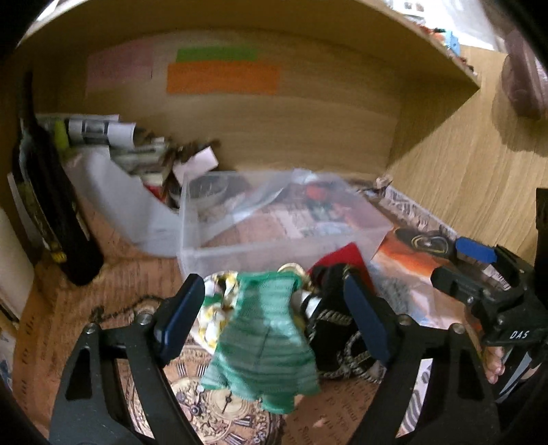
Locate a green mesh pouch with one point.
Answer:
[265,339]

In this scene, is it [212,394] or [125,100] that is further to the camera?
[125,100]

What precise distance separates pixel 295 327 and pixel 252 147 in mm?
346

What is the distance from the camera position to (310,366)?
0.368 feet

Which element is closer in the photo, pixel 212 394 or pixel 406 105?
pixel 212 394

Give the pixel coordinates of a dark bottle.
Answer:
[48,205]

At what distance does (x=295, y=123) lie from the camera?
0.386 meters

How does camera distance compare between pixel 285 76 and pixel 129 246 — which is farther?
pixel 285 76

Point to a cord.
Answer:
(333, 314)

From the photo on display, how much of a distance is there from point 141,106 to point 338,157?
1.404ft

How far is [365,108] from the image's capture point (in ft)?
1.290

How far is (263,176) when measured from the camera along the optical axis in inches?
12.67

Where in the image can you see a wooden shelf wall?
(462,164)

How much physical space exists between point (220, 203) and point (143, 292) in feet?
0.618

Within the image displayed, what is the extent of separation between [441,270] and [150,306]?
0.274 meters

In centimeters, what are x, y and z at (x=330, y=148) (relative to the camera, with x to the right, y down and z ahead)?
(12.7, -16.2, 43.7)

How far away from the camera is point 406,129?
0.402m

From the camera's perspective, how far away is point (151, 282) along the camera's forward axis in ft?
0.713

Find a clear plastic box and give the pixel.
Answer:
[274,219]

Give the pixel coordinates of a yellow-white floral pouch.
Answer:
[219, 308]

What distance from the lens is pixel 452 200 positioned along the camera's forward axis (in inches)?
12.16

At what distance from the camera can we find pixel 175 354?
64 mm

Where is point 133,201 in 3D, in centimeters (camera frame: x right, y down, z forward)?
(-19.4, -2.8, 24.5)
